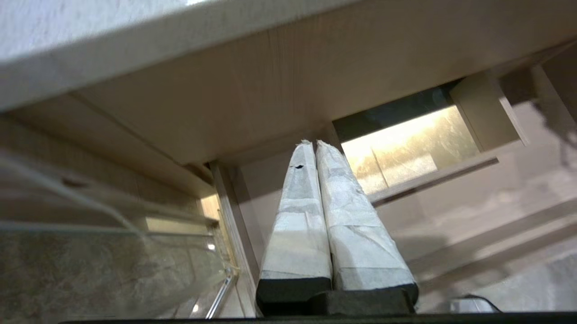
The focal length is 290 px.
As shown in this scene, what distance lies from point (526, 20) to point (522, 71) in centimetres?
46.7

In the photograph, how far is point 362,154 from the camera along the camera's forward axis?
39.98 inches

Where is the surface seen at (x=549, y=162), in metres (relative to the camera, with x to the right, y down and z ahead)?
(0.669, -0.017, 0.740)

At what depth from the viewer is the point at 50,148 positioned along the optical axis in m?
0.287

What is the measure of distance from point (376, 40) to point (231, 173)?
0.491 meters

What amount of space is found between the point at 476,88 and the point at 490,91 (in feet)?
0.149

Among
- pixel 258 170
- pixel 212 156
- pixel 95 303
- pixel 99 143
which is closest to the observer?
pixel 99 143

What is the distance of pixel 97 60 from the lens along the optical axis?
0.687 ft

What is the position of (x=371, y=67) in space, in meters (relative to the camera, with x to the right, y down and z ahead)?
(0.114, -0.141, 0.398)

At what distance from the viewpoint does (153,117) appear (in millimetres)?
323

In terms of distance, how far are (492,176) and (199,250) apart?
2.509 ft

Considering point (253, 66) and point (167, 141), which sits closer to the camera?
point (253, 66)

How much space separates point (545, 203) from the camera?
2.353ft

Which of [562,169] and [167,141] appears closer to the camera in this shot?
[167,141]

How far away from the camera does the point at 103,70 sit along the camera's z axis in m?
0.224

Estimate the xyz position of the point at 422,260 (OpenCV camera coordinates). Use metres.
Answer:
(0.308, 0.212, 0.665)

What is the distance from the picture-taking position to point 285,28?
257 mm

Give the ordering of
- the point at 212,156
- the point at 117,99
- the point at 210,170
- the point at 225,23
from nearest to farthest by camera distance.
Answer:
1. the point at 225,23
2. the point at 117,99
3. the point at 212,156
4. the point at 210,170

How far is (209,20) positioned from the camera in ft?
0.695

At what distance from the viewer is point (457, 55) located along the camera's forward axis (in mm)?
467

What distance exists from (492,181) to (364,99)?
0.468 meters

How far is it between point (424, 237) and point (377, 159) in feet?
1.209
